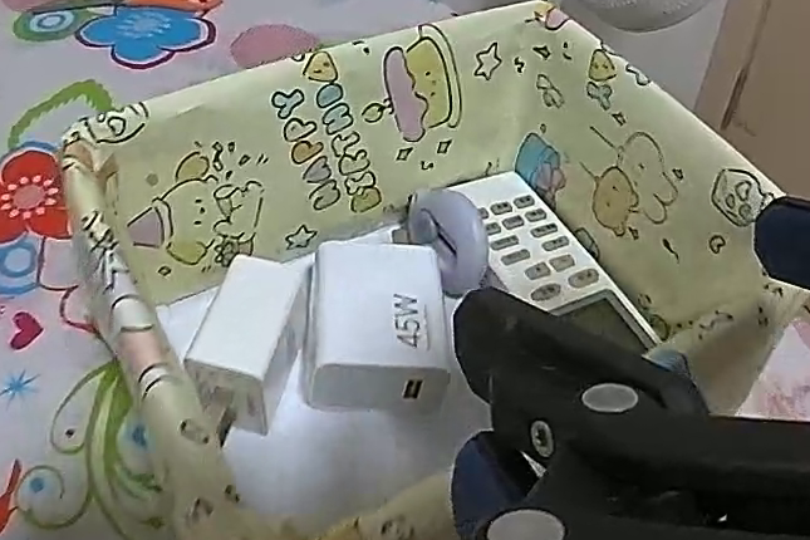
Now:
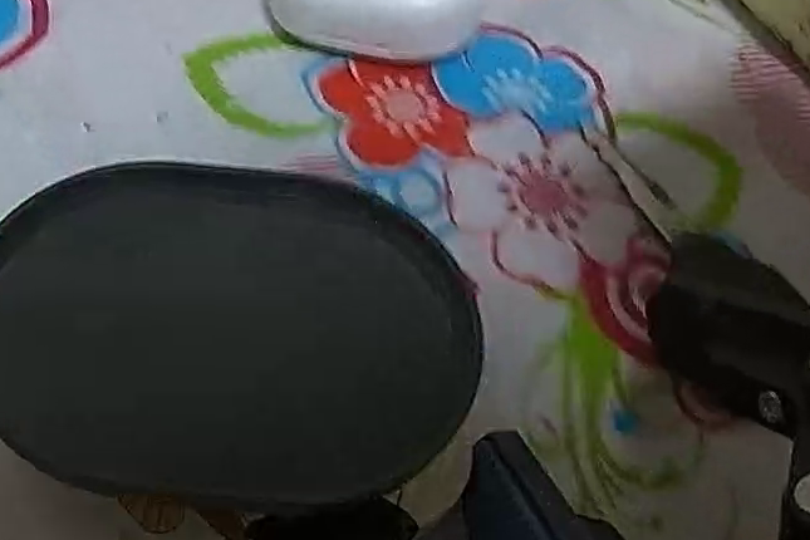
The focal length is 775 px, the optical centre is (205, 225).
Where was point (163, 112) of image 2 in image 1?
out of view
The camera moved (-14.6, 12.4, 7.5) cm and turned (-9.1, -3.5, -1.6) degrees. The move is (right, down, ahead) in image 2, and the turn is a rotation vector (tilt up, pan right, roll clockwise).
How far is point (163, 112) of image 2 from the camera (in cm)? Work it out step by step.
Same point in image 1: out of view, so can't triangulate
Depth ≈ 17.3 cm
